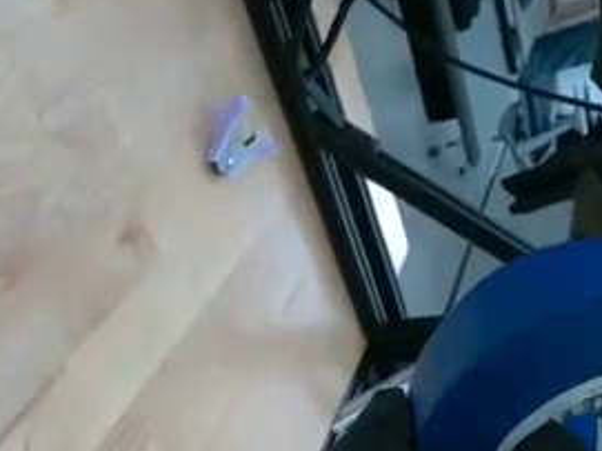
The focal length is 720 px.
> I'm trying to figure out how much farther back the spot at (492, 23) is than the spot at (385, 105). Any idea in cm?
20.4 cm
> I'm trying to figure out how much farther back the spot at (483, 61) is than the spot at (487, 325). Any idea in cm?
88.8 cm
> I'm trying to figure out how much farther back the spot at (500, 52) is than the spot at (436, 101). Any idea in cm?
15.0 cm
> How long would a straight line from the spot at (465, 432) to the spot at (385, 105) be in cm?
75.0 cm
> In this picture, how far from the camera is the spot at (465, 432) in cm?
8.5 cm
